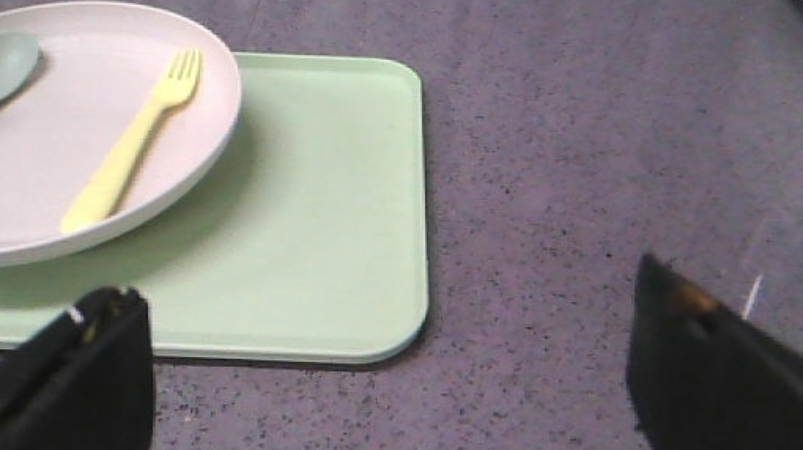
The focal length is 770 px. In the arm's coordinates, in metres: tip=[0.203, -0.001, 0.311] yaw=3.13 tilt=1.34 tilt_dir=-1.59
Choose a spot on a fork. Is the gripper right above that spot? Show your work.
Fork: at (136, 137)
Going straight down, the gripper lands: below the picture
Error right in the picture ≈ -0.151 m
Error up in the picture ≈ 0.319 m
Picture right, in the arm's axes = (cos(yaw), sin(yaw)) = (cos(3.13), sin(3.13)) = (-1.000, 0.012)
Picture up, in the arm's axes = (-sin(yaw), cos(yaw)) = (-0.012, -1.000)
Move = error right × picture right + error up × picture up = -0.151 × (-1.000, 0.012) + 0.319 × (-0.012, -1.000) = (0.147, -0.321) m
Target = tip + move = (0.203, -0.001) + (0.147, -0.321) = (0.350, -0.322) m
Distance to move = √(0.147² + (-0.321)²) = 0.353 m
Lined up (within 0.02 m)? 0.353 ≥ 0.02, so no
